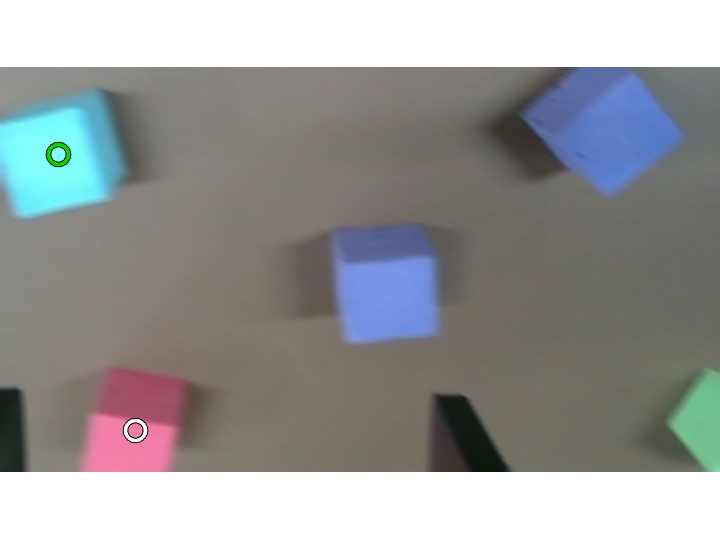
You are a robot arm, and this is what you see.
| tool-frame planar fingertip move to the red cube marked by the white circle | Left 0.088 m, then down 0.154 m. |
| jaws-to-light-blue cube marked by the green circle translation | Left 0.122 m, then up 0.046 m, then forward 0.267 m. |
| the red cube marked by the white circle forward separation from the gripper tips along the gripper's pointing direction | 0.315 m. |
